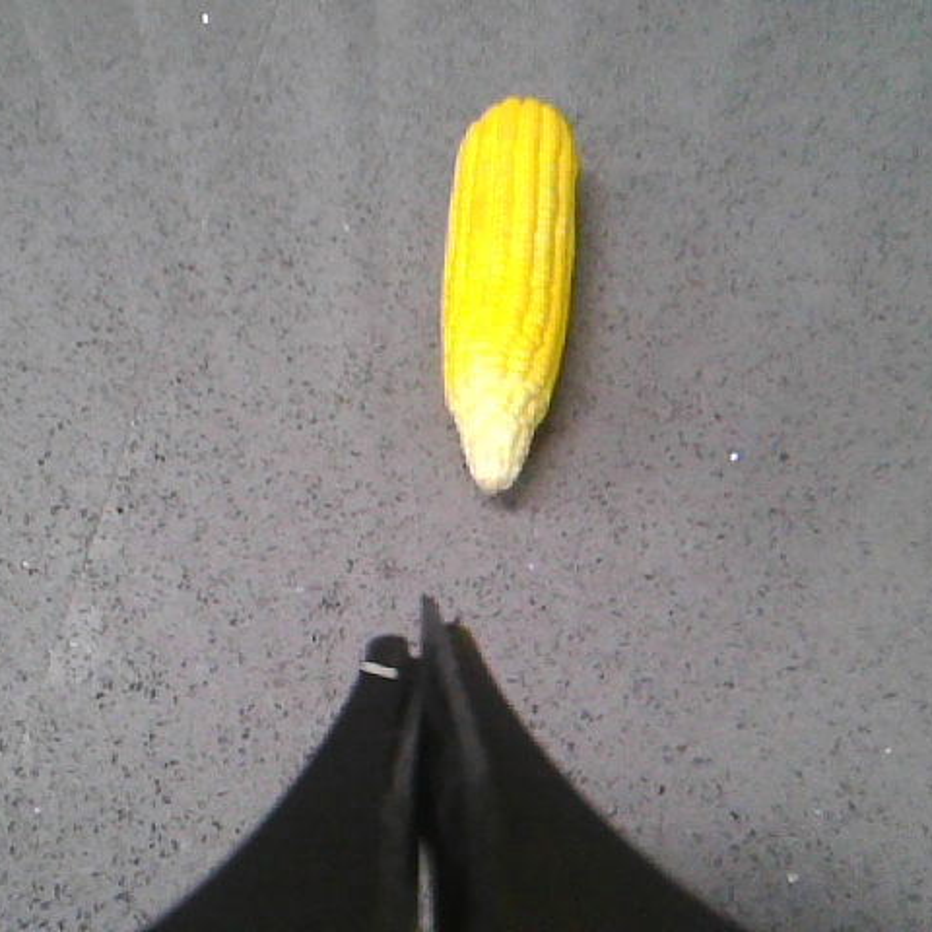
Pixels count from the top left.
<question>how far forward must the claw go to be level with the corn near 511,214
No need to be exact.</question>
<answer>Approximately 10 inches.</answer>
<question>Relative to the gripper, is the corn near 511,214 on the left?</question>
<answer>No.</answer>
